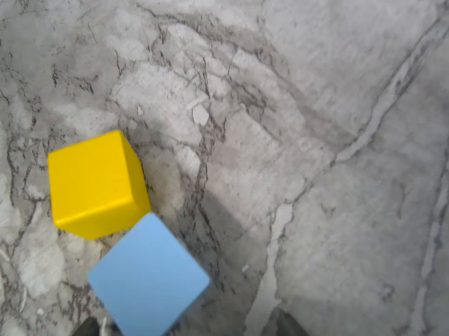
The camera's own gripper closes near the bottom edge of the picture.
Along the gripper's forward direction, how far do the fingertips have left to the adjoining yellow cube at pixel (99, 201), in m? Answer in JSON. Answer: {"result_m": 0.019}
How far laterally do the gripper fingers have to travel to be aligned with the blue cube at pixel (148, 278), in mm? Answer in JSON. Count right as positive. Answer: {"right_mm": -14}
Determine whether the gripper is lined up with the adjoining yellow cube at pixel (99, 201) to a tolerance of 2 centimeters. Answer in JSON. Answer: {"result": false}
